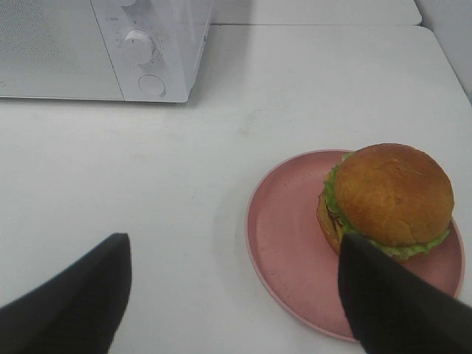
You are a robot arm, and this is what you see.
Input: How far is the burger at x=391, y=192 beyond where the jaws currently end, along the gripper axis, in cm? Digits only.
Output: 18.0
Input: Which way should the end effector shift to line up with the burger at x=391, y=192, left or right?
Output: right
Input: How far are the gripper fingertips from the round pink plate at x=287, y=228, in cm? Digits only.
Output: 28.6
